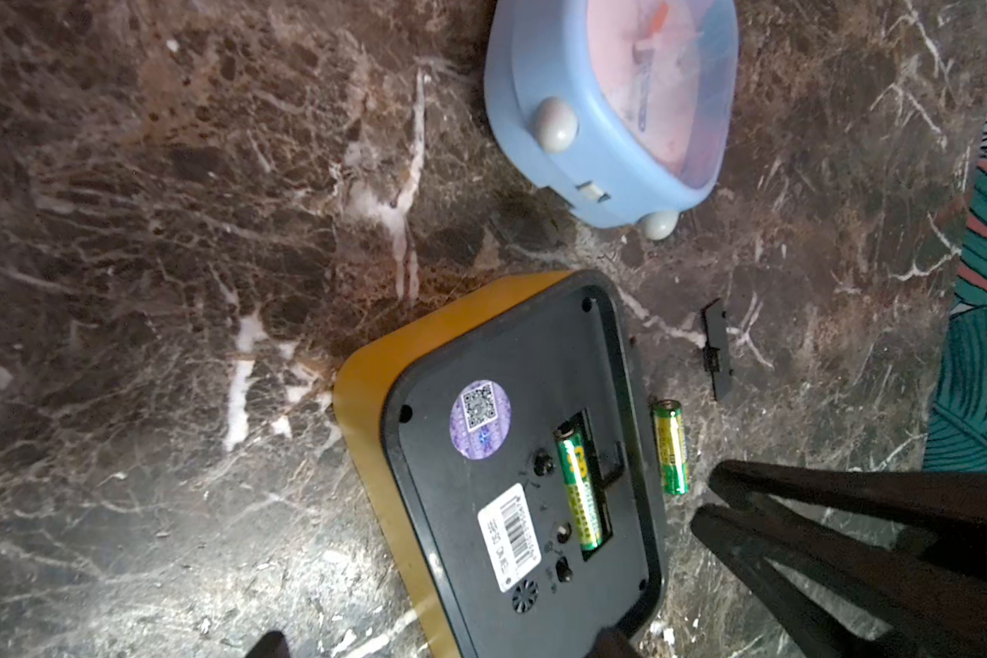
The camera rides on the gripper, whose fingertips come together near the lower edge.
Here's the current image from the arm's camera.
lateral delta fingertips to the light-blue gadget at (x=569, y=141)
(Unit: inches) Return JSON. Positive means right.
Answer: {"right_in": 1.6}
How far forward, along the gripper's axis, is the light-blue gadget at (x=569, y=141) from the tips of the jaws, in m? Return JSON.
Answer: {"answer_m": 0.095}
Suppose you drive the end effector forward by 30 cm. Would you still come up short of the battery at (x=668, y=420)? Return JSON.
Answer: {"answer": false}
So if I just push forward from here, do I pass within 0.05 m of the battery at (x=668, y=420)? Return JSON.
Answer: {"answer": false}
